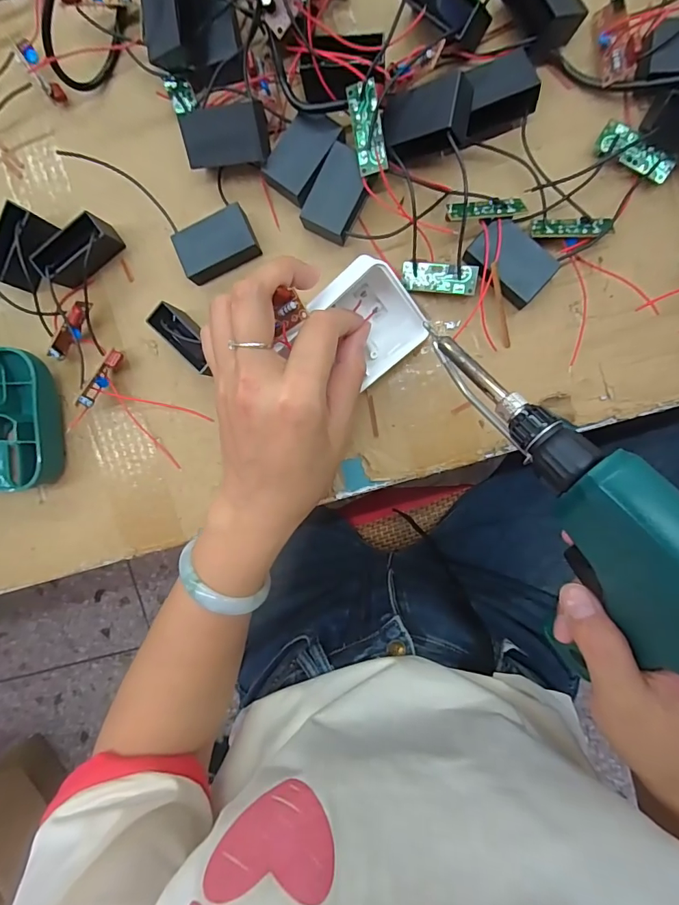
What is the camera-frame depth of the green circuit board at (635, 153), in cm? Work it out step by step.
Opposite edges: (599, 134), (673, 169)
True size parallel to the image plane ≈ 4.7 cm
Size in pixels = √((673 − 599)² + (169 − 134)²) = 82 px
Focal length ≈ 440 px
Distance from the camera = focal length × true size / size in pixels = 440 × 4.7 / 82 = 25.2 cm
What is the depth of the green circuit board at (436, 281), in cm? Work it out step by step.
Opposite edges: (402, 276), (477, 281)
True size parallel to the image plane ≈ 4.6 cm
Size in pixels = √((477 − 402)² + (281 − 276)²) = 75 px
Distance from the camera = focal length × true size / size in pixels = 440 × 4.6 / 75 = 27.0 cm
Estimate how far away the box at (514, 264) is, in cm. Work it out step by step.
Opposite edges: (480, 233), (543, 289)
True size parallel to the image plane ≈ 5.0 cm
Size in pixels = √((543 − 480)² + (289 − 233)²) = 84 px
Distance from the camera = focal length × true size / size in pixels = 440 × 5.0 / 84 = 26.2 cm
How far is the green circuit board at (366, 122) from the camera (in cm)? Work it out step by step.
Opposite edges: (360, 82), (373, 175)
True size parallel to the image plane ≈ 5.3 cm
Size in pixels = √((373 − 360)² + (175 − 82)²) = 94 px
Distance from the camera = focal length × true size / size in pixels = 440 × 5.3 / 94 = 24.8 cm
